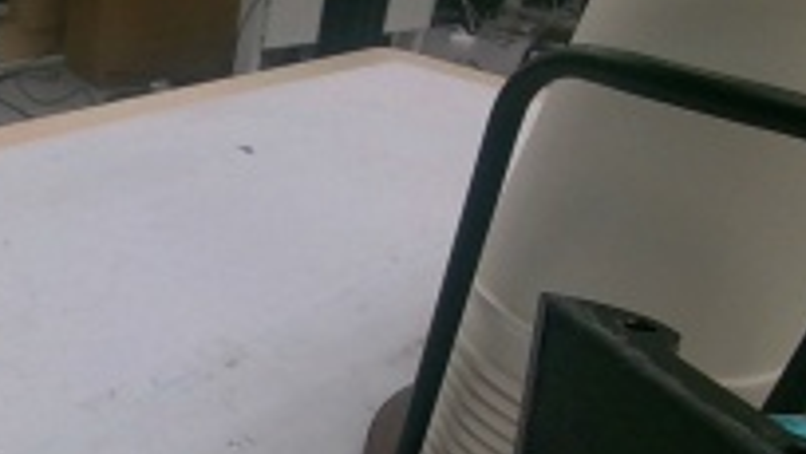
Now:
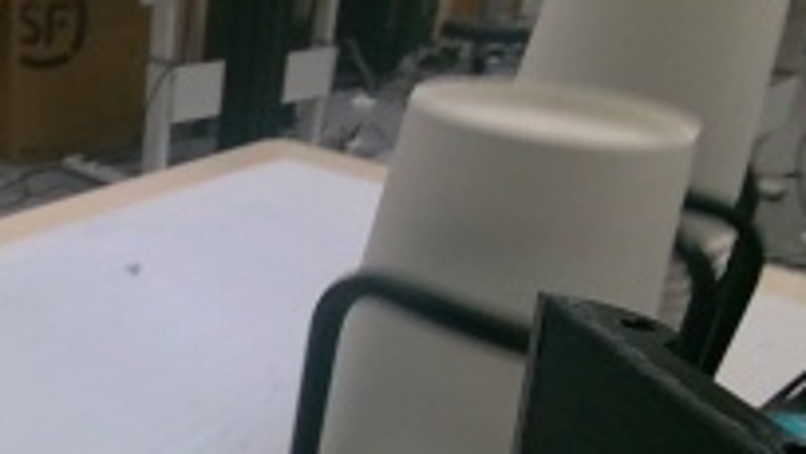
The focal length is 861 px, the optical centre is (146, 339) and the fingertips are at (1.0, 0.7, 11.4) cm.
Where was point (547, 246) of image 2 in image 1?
[793, 21]
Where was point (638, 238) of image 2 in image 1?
out of view
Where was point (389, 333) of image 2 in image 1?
[585, 117]
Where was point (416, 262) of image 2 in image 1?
[632, 36]
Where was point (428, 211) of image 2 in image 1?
out of view
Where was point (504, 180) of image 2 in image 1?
out of view
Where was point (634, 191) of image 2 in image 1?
out of view
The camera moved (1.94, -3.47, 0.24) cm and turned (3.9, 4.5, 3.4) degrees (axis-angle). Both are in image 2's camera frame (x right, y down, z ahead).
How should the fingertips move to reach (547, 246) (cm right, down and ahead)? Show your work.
In image 1: (793, 21)
Lens distortion: small
Without the rotation = (793, 21) rotated by (-3.9, -4.5, -3.4) degrees = (663, 68)
Disparity in y = 68 - 246 = -178 px
Pixels from centre = 68 - 339 = -271 px
Depth = (focal length × move down - pixels from centre × move ahead) / disparity = (861 × (-3.47) - (-271) × 0.24) / (-178) = (-2987.67 - (-65.04)) / (-178) = -2922.63 / (-178) = 16.4 cm
Right of the camera = (x - centre x) × depth / focal length = (547 - 146) × 16.4 / 861 = 7.6 cm
Down from the camera = (y - centre y) × depth / focal length = (246 - 339) × 16.4 / 861 = -1.8 cm
From the fingertips = (right, down, depth) - fingertips = (7.6, -1.8, 16.4) - (1.0, 0.7, 11.4) = (6.6, -2.5, 5.0) cm
Between the fingers? no
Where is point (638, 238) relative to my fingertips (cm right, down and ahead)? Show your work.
In image 1: out of view, so can't triangulate
Depth ≈ 15.6 cm
Right of the camera = (x - centre x) × depth / focal length = (638 - 146) × 15.6 / 861 = 8.9 cm
Down from the camera = (y - centre y) × depth / focal length = (238 - 339) × 15.6 / 861 = -1.8 cm
From the fingertips = (right, down, depth) - fingertips = (8.9, -1.8, 15.6) - (1.0, 0.7, 11.4) = (7.9, -2.5, 4.2) cm
Between the fingers? no
